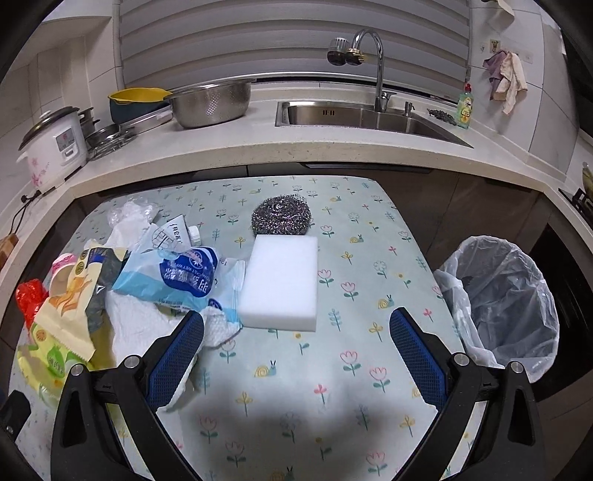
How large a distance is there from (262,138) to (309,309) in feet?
1.135

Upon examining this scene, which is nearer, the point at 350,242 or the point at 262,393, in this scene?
the point at 262,393

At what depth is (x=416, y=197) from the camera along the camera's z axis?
49.5 cm

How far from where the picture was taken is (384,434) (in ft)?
0.424

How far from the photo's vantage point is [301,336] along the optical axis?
0.656 feet

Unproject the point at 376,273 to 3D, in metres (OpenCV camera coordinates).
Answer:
(0.090, 0.028, 0.251)

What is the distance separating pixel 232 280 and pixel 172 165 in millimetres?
306

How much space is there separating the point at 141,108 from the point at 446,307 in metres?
0.963

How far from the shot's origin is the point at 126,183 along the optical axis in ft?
1.288

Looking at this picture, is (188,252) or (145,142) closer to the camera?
(188,252)

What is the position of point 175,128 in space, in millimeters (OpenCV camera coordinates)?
(-372, -367, 559)

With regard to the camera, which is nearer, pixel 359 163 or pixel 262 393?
pixel 262 393

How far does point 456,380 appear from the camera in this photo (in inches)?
2.16

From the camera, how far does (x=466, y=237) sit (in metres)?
0.607

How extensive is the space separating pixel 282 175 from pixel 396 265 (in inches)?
11.05

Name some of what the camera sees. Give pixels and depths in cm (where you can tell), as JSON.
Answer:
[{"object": "sink", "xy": [367, 118], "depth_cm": 76.7}, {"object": "blue-white wipes packet", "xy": [178, 278], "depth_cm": 18.4}, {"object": "white sponge", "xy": [282, 281], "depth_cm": 20.8}, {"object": "steel scourer", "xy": [280, 217], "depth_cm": 27.5}, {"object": "bin", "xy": [508, 307]}]

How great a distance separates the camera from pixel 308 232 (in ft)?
0.993

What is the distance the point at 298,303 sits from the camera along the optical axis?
193mm
